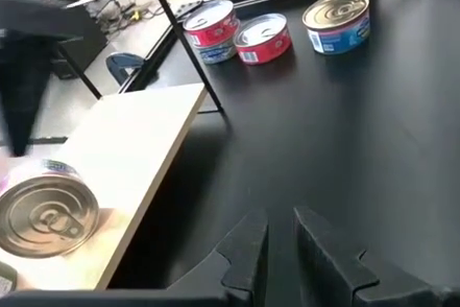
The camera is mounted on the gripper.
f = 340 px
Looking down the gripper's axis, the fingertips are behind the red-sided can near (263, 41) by 0.43m.
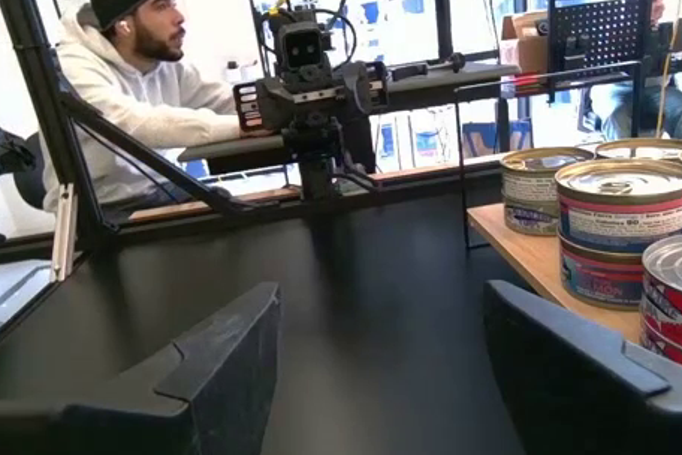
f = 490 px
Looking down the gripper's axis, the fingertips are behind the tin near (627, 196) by 0.19m.
